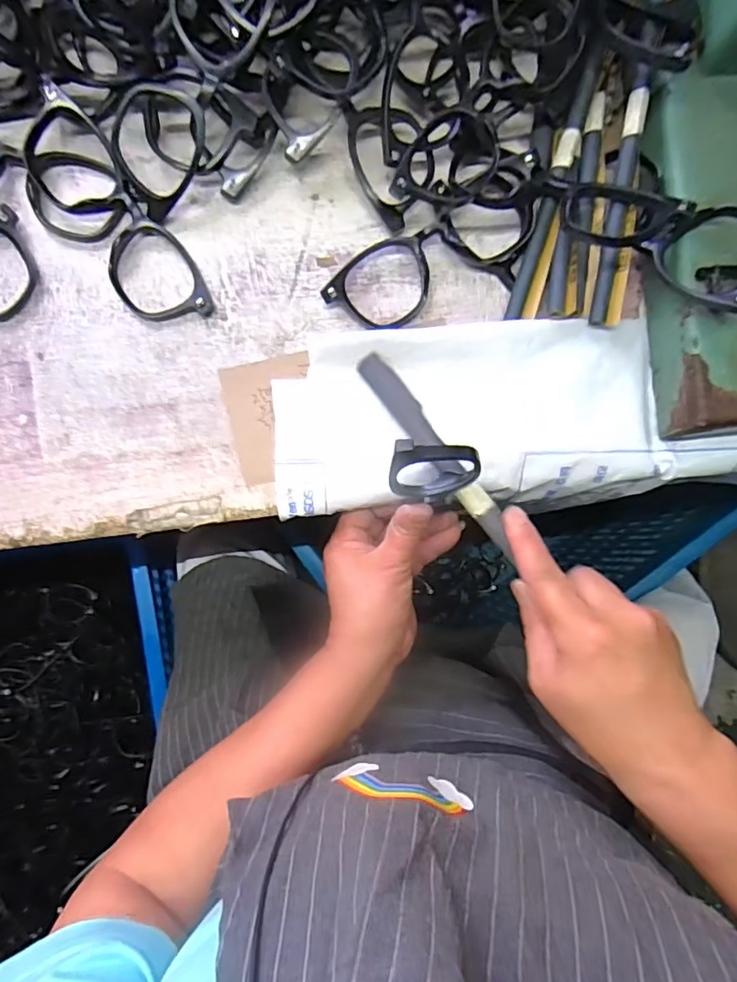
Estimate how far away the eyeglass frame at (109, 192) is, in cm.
32.4
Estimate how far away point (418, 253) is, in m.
0.330
